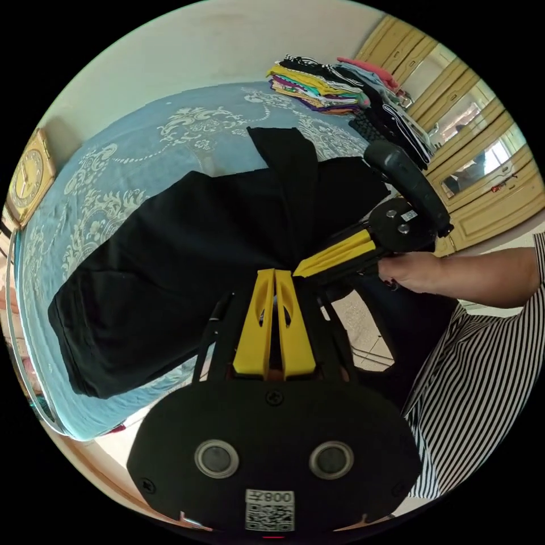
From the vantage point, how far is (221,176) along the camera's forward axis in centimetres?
30.0

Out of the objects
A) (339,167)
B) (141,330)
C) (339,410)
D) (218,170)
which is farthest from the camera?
(339,167)

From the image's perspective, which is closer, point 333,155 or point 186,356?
point 186,356

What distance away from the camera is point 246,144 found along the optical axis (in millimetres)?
352

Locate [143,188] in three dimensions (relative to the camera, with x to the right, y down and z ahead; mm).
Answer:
(-305, -209, 264)

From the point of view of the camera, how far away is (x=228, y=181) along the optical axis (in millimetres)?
296

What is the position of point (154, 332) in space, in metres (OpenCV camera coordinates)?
(-0.185, 0.086, 0.198)

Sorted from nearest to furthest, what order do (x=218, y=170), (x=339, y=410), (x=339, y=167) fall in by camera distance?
(x=339, y=410), (x=218, y=170), (x=339, y=167)

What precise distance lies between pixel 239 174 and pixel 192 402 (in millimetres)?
387

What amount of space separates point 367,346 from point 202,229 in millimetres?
1315

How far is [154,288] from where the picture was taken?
8.51 inches

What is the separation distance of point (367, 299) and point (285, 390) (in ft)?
1.433

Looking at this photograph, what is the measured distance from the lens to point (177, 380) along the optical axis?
0.729ft

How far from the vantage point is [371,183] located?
16.91 inches

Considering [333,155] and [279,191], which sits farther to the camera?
[333,155]

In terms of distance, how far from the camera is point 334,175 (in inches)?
15.22

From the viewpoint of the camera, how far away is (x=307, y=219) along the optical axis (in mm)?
320

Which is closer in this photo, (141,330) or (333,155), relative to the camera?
(141,330)

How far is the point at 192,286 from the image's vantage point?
238 mm

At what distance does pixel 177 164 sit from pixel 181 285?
1.026 ft

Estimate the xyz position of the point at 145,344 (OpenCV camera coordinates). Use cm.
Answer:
(-20.0, 10.5, 18.7)

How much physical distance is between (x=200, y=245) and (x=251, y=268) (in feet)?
0.316

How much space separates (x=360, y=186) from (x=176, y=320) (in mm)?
579
